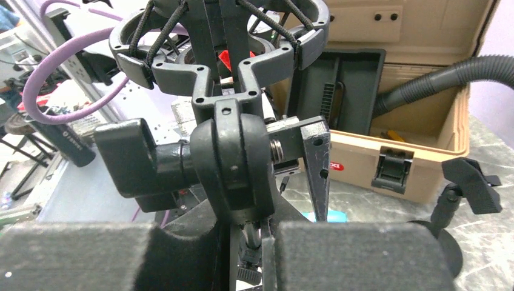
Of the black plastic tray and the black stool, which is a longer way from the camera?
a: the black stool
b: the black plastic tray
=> a
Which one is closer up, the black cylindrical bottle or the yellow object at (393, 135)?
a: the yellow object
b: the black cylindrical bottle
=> a
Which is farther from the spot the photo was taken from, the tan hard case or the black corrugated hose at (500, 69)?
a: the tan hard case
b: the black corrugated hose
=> a
